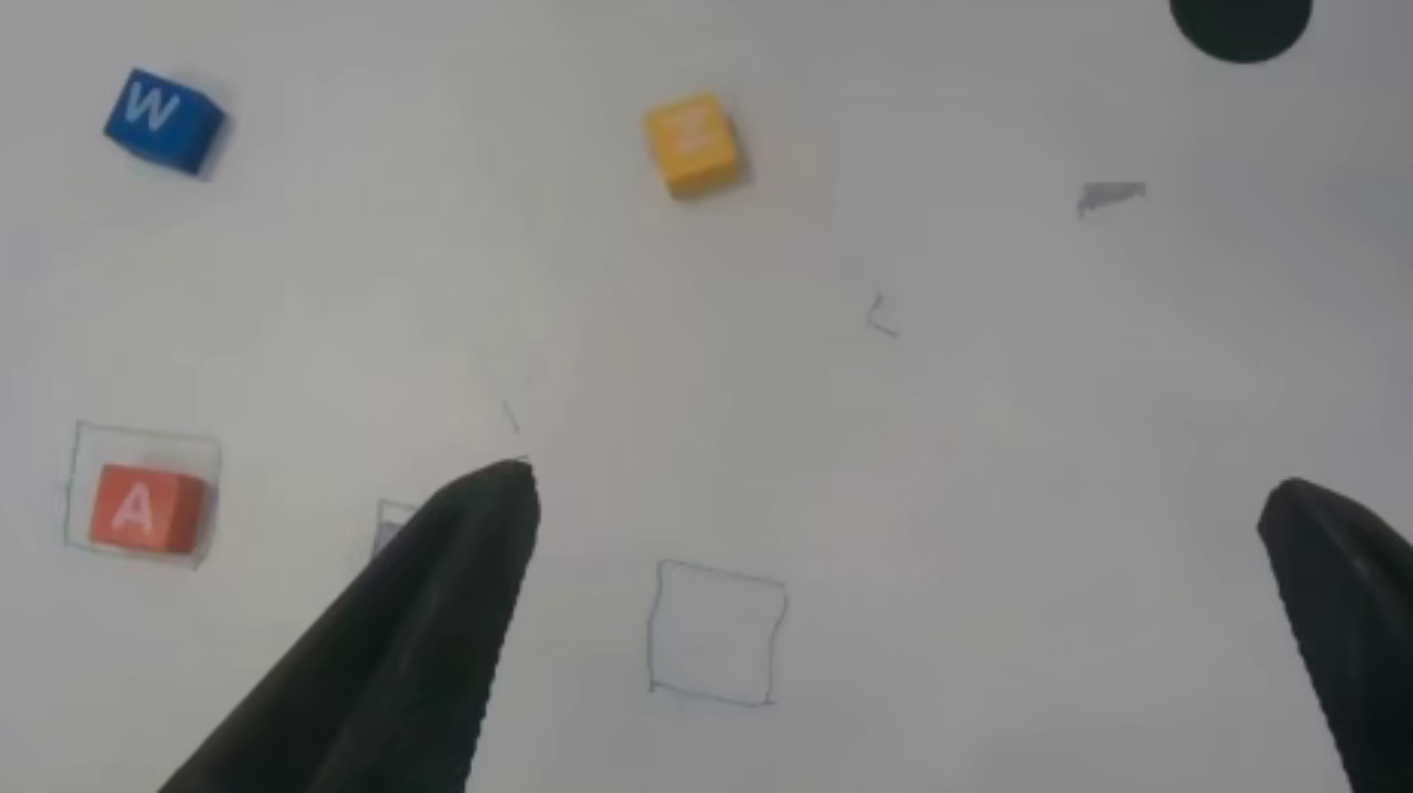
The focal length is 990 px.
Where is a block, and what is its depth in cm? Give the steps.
Position in the image: (165, 123)
Opposite edges: (148, 160), (181, 85)
Size in pixels = √((181 − 148)² + (160 − 85)²) = 82 px
True size ≈ 3.2 cm
Distance = focal length × true size / size in pixels = 990 × 3.2 / 82 = 38.6 cm
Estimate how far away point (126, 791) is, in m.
0.37
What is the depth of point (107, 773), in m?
0.37
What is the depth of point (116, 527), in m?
0.36
